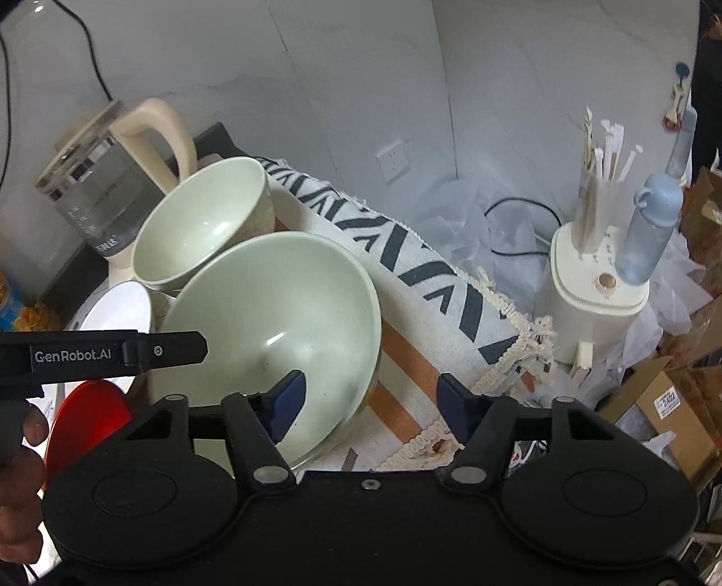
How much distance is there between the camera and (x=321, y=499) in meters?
0.05

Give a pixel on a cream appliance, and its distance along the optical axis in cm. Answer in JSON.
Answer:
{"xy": [595, 293], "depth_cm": 46.2}

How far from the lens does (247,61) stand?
16.78 inches

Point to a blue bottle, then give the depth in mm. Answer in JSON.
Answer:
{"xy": [650, 225], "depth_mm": 343}

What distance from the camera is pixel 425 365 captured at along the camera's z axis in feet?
0.71

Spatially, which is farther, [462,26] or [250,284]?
[462,26]

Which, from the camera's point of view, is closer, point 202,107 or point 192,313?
point 192,313

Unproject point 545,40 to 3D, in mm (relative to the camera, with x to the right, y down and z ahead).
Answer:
(338, -498, 438)

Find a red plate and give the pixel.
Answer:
[90,419]

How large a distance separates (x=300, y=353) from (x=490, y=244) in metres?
0.73

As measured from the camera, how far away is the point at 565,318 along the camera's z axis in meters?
0.52

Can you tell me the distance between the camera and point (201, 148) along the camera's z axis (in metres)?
0.46

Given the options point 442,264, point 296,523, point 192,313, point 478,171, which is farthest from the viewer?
point 478,171

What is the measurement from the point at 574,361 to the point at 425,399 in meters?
0.49

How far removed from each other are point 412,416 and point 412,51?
0.76 meters

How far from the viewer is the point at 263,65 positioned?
0.45 meters

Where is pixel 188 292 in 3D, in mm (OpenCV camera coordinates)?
(-124, -3, 206)

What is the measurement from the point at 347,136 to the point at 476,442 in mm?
703

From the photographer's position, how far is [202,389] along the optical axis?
0.17 meters

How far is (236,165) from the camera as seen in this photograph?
291 millimetres
